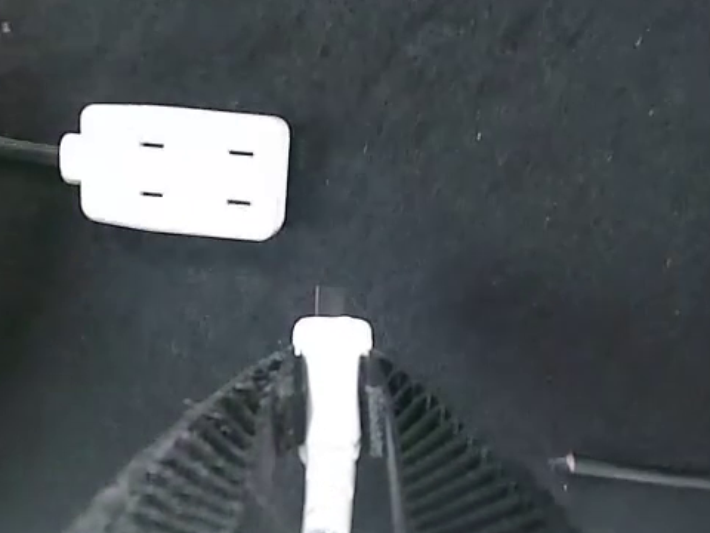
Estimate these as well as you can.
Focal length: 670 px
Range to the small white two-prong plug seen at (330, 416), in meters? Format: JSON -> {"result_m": 0.126}
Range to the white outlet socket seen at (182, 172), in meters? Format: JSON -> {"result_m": 0.160}
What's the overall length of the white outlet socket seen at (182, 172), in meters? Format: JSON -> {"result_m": 0.056}
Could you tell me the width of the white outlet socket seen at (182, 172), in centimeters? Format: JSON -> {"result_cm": 3.0}
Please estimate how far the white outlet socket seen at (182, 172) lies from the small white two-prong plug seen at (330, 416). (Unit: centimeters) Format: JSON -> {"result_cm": 7.2}
